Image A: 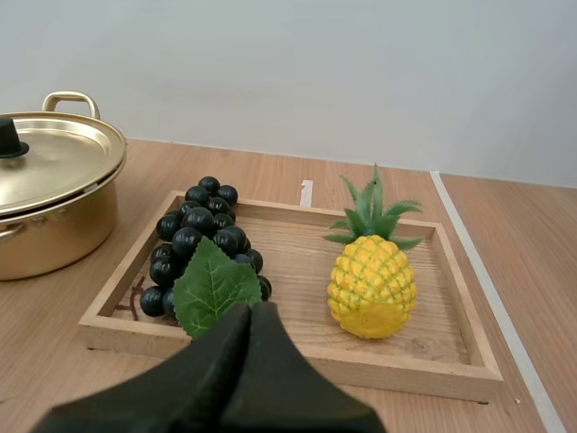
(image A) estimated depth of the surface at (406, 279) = 23.2 cm
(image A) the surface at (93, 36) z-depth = 42.8 cm
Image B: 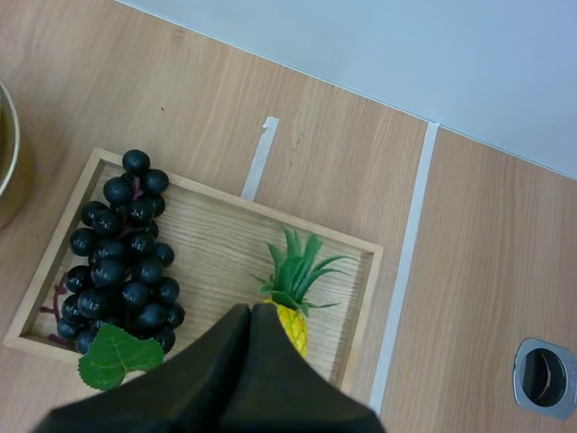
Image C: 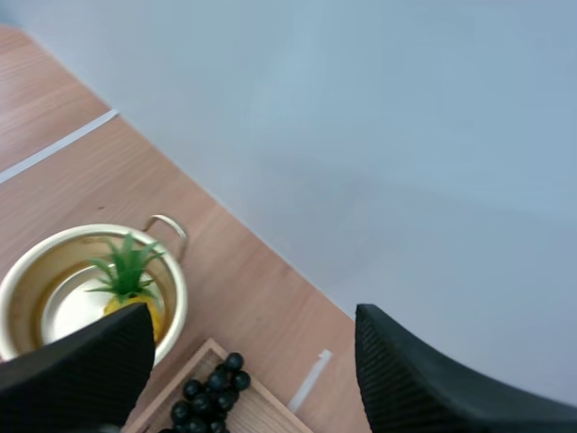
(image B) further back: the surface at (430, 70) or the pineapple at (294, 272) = The surface at (430, 70)
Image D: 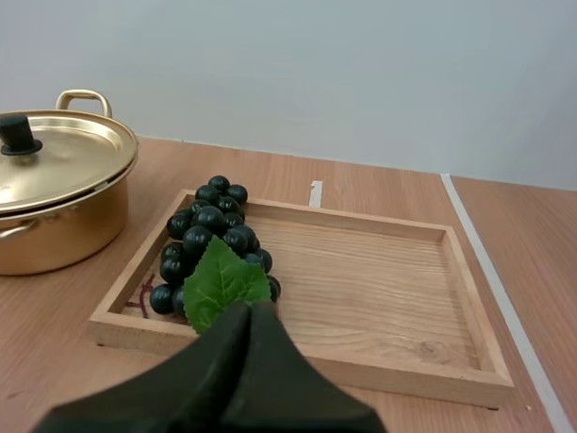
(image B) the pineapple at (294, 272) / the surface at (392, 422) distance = 17.9 cm
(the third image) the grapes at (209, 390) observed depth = 38.3 cm
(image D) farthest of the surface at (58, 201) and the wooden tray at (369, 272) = The wooden tray at (369, 272)
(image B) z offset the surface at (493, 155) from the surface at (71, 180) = 8.1 cm
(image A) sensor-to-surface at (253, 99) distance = 45.2 cm
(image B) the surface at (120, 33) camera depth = 34.9 cm
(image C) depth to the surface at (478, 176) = 25.8 cm
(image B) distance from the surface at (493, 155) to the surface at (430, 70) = 14.3 cm
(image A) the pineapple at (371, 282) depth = 22.0 cm
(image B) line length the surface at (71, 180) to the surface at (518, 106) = 40.5 cm
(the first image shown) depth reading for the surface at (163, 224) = 28.2 cm
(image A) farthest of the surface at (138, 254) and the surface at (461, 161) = The surface at (461, 161)
